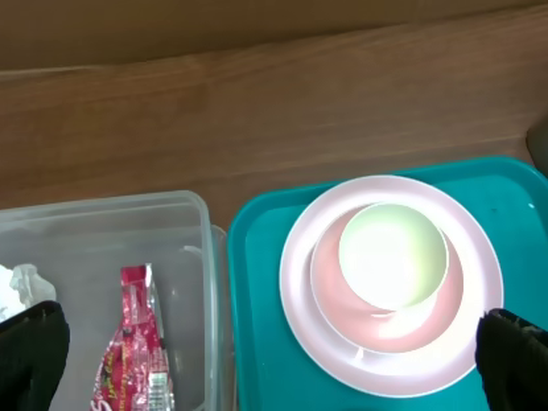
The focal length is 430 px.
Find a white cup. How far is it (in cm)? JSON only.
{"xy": [391, 257], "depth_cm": 29.9}
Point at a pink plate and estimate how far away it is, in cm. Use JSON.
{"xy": [446, 340], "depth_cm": 34.5}
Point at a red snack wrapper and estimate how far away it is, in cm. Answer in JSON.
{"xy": [136, 345], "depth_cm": 36.5}
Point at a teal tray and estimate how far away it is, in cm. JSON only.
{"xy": [252, 280], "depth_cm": 39.7}
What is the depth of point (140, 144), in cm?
47.7
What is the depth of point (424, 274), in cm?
29.2
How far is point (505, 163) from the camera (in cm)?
39.8
